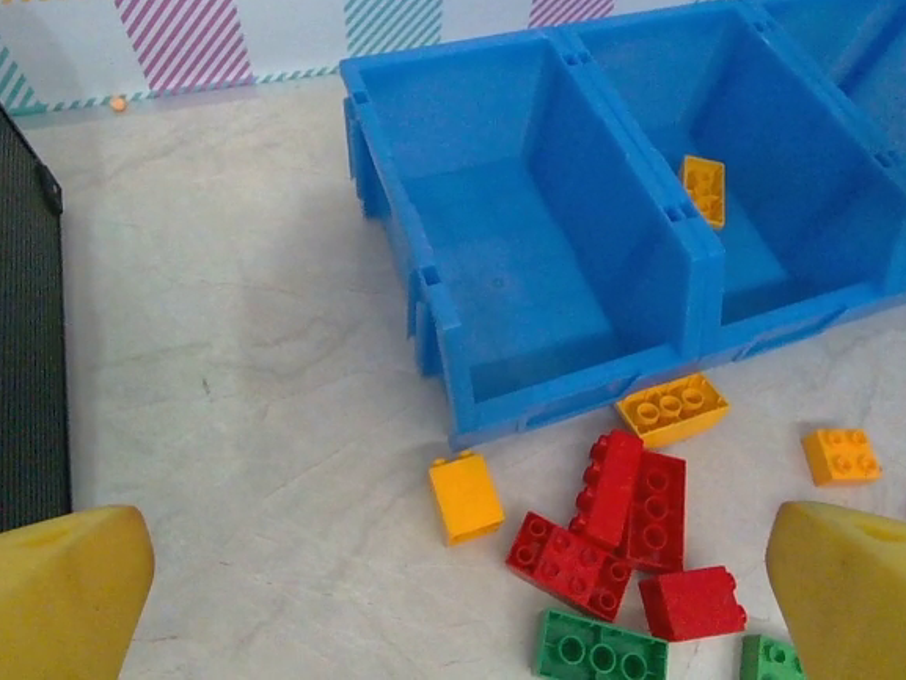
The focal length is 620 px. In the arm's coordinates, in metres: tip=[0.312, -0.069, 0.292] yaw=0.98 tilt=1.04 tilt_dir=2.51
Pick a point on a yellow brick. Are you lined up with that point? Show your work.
Yellow brick: at (463, 484)
Where the gripper would land if lowered vertically: (414, 661)
Gap right in the image ≈ 0.024 m
Gap up in the image ≈ 0.084 m
Image right, in the arm's axes = (cos(yaw), sin(yaw)) = (cos(0.98), sin(0.98)) = (0.557, 0.830)
Image up, in the arm's axes = (-sin(yaw), cos(yaw)) = (-0.830, 0.557)
Move = gap right × image right + gap up × image up = 0.024 × (0.557, 0.830) + 0.084 × (-0.830, 0.557) = (-0.056, 0.067) m
Goal = tip + move = (0.312, -0.069) + (-0.056, 0.067) = (0.256, -0.002) m
Distance to move = √((-0.056)² + 0.067²) = 0.087 m
Lined up (within 0.02 m)? 0.087 ≥ 0.02, so no
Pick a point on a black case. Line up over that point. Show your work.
Black case: at (13, 374)
Where the gripper would land if lowered vertically: (414, 661)
Gap right in the image ≈ -0.206 m
Gap up in the image ≈ 0.118 m
Image right, in the arm's axes = (cos(yaw), sin(yaw)) = (cos(0.98), sin(0.98)) = (0.557, 0.830)
Image up, in the arm's axes = (-sin(yaw), cos(yaw)) = (-0.830, 0.557)
Move = gap right × image right + gap up × image up = -0.206 × (0.557, 0.830) + 0.118 × (-0.830, 0.557) = (-0.213, -0.105) m
Goal = tip + move = (0.312, -0.069) + (-0.213, -0.105) = (0.099, -0.174) m
Distance to move = √((-0.213)² + (-0.105)²) = 0.237 m
Already lined up (within 0.02 m)? 0.237 ≥ 0.02, so no
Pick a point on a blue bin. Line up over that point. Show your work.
Blue bin: at (572, 283)
Where the gripper would land if lowered vertically: (414, 661)
Gap right in the image ≈ 0.107 m
Gap up in the image ≈ 0.238 m
Image right, in the arm's axes = (cos(yaw), sin(yaw)) = (cos(0.98), sin(0.98)) = (0.557, 0.830)
Image up, in the arm's axes = (-sin(yaw), cos(yaw)) = (-0.830, 0.557)
Move = gap right × image right + gap up × image up = 0.107 × (0.557, 0.830) + 0.238 × (-0.830, 0.557) = (-0.138, 0.221) m
Goal = tip + move = (0.312, -0.069) + (-0.138, 0.221) = (0.174, 0.152) m
Distance to move = √((-0.138)² + 0.221²) = 0.261 m
Already lined up (within 0.02 m)? 0.261 ≥ 0.02, so no
